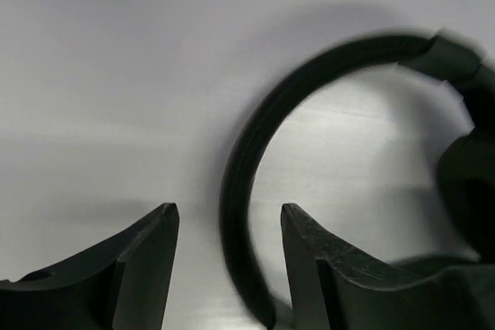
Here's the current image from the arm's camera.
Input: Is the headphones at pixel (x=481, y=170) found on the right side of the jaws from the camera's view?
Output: Yes.
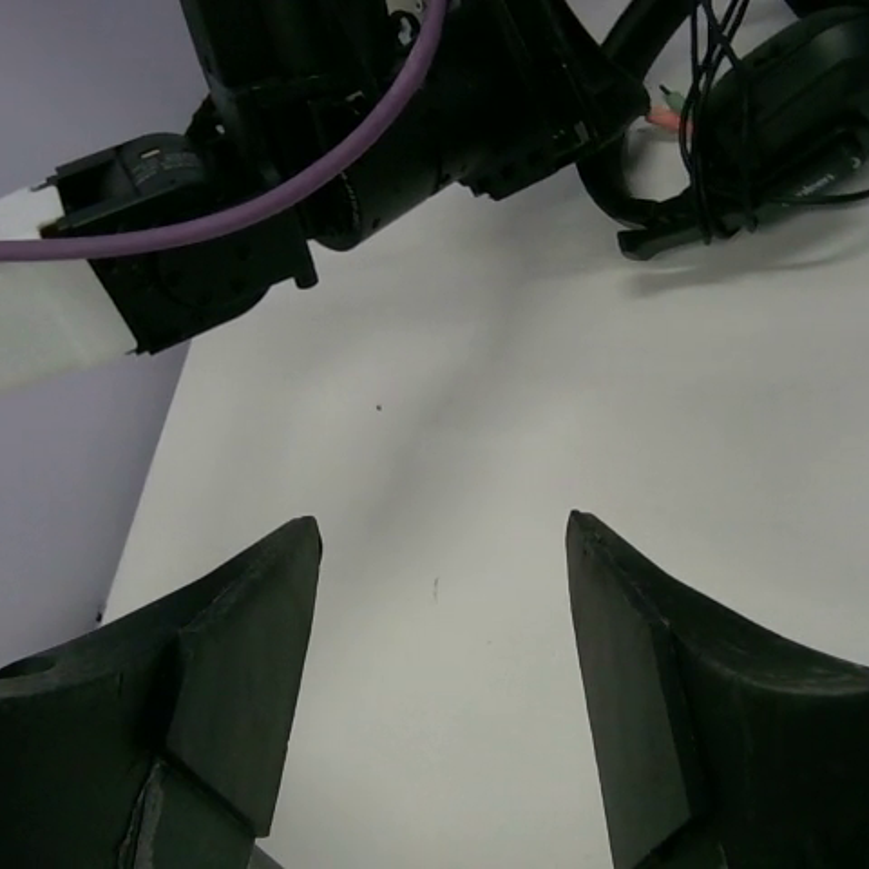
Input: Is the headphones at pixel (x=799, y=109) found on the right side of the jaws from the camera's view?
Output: Yes.
